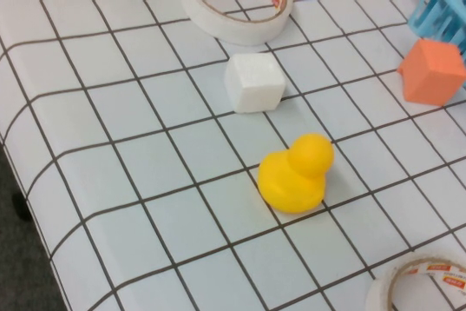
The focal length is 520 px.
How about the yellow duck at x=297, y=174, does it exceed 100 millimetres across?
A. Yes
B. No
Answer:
B. No
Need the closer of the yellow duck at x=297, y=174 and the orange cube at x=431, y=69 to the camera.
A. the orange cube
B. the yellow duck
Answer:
B. the yellow duck
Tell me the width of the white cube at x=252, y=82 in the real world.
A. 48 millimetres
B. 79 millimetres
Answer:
A. 48 millimetres
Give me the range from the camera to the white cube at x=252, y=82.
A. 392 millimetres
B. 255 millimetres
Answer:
A. 392 millimetres
